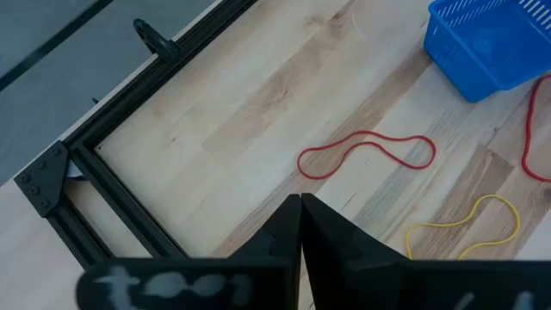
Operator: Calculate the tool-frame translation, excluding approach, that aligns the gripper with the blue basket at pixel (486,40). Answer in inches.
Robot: To line the gripper up with the blue basket at pixel (486,40) in its own frame, it should move 9.2 inches to the right and 2.9 inches up.
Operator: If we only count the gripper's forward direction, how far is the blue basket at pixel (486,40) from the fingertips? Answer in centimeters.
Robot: 25.5 centimeters in the pointing direction.
